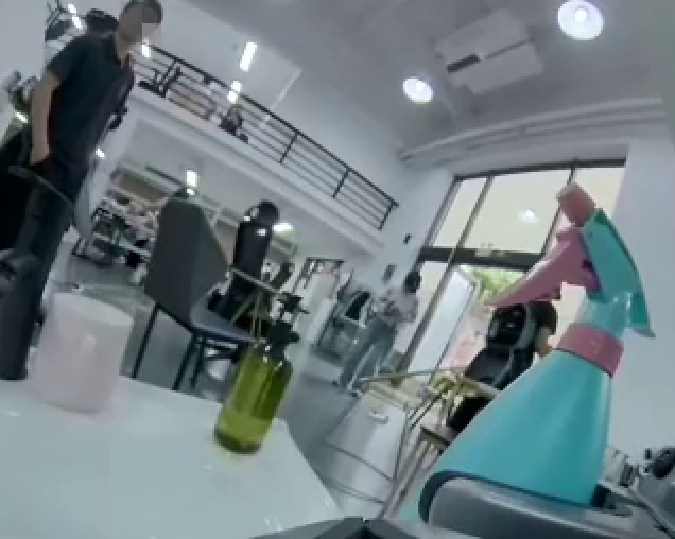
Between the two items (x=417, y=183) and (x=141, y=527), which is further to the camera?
(x=417, y=183)

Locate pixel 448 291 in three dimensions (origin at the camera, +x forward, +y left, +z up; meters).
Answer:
(4.806, -1.706, -0.297)

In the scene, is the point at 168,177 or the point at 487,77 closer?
the point at 487,77

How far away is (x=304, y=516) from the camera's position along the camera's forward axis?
226 mm

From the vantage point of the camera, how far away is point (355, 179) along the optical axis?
6.03m

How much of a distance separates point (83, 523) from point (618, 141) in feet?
17.20

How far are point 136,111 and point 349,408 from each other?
5.26 metres

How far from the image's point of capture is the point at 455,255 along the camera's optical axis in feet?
16.51

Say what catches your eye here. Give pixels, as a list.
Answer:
- spray bottle (574, 385)

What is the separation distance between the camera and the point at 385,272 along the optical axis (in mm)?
5864

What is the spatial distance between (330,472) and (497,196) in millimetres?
5032

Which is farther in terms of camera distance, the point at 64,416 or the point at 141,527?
the point at 64,416

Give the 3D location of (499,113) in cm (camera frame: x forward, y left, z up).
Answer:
(470.8, -242.9, 254.0)

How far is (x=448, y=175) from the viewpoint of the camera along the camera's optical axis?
5.95 meters

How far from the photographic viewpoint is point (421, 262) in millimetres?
5547

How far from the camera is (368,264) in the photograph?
6039 mm

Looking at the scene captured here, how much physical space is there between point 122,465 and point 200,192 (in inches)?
227.11

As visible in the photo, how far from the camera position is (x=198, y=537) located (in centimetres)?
15.6
